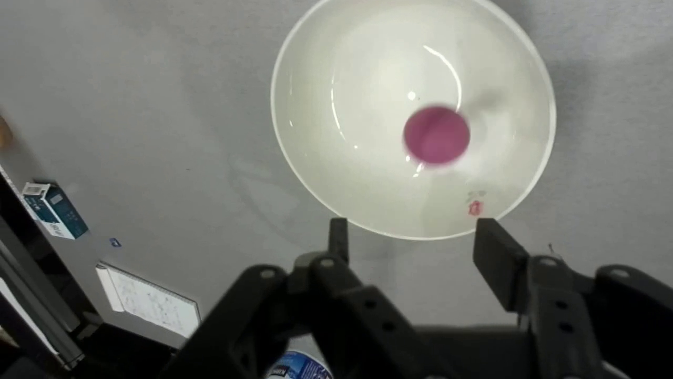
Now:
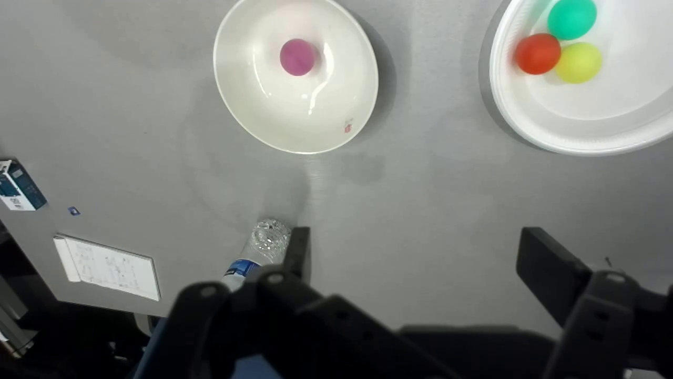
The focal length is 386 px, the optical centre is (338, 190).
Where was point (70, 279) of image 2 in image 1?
[114, 308]
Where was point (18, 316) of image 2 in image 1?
[69, 328]
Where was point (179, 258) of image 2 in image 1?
hidden
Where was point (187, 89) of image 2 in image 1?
[240, 122]
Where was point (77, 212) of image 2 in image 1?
[118, 244]
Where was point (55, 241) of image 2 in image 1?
[98, 270]
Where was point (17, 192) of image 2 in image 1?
[55, 219]
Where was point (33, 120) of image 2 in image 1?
[69, 145]
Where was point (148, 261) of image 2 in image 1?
[191, 305]
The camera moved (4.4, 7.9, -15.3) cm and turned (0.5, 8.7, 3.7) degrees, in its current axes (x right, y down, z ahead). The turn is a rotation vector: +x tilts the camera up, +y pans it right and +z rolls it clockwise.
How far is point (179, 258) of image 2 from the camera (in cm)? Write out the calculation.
Same point in image 1: hidden, so can't triangulate
Estimated depth ≈ 73.8 cm
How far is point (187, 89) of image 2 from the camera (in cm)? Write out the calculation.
Same point in image 1: (240, 122)
Lens distortion: small
Corrected for the turn = (240, 122) rotated by (-0.5, -8.7, -3.7) degrees = (170, 131)
Parallax in y = 131 - 89 = 42 px
Pixels from centre = 131 - 190 = -59 px
Depth = (focal length * move down - pixels from centre * move ahead) / parallax = (386 * 7.9 - (-59) * (-15.3)) / 42 = (3049.4 - 902.7) / 42 = 2146.7 / 42 = 51.1 cm
